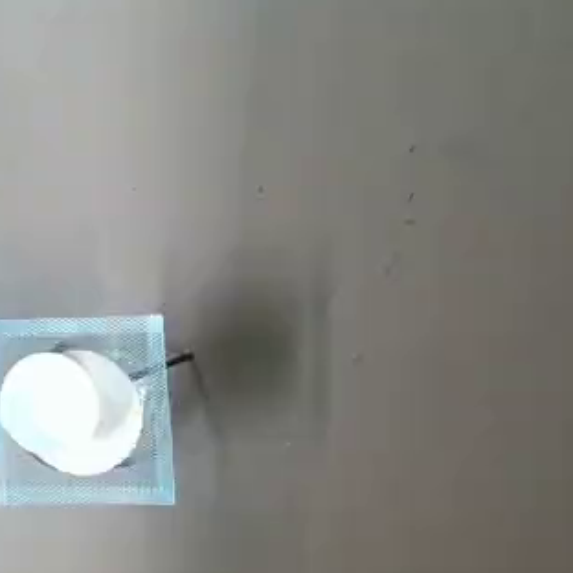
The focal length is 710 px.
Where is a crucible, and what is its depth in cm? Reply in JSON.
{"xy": [72, 412], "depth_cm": 45.1}
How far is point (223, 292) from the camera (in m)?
0.583
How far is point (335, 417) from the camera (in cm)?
59.0
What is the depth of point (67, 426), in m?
0.453
